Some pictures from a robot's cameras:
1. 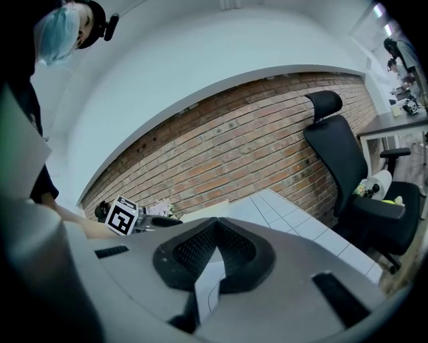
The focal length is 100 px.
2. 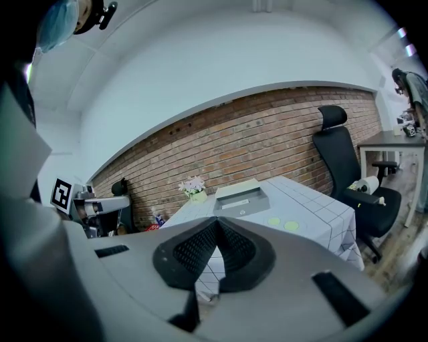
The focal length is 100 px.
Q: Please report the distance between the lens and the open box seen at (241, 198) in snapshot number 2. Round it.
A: around 54 cm
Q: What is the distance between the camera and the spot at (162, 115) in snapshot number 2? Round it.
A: around 71 cm
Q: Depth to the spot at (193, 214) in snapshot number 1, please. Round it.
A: around 48 cm
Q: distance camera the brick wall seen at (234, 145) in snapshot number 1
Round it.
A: around 61 cm
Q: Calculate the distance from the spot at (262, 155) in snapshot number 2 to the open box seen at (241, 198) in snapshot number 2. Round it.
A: around 41 cm
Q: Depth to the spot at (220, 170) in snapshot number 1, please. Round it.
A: around 63 cm
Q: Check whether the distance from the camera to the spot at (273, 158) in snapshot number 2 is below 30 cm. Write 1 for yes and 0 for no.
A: 0
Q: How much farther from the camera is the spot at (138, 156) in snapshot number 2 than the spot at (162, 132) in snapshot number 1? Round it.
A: 30 cm
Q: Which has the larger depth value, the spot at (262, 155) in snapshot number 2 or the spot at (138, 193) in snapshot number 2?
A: the spot at (138, 193) in snapshot number 2
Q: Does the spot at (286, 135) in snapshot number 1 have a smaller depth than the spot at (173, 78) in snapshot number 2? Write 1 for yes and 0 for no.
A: 1
